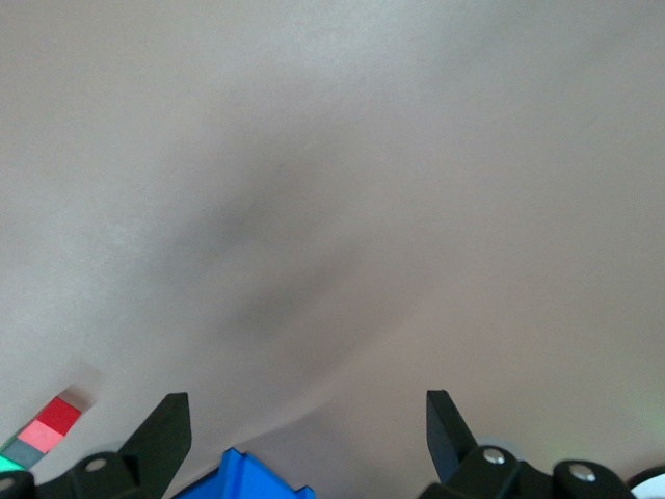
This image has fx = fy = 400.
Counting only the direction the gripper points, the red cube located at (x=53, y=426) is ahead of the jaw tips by 25 centimeters.
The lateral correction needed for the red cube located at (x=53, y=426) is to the left.
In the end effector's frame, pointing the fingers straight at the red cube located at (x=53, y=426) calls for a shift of 29 centimeters to the left and 16 centimeters down.
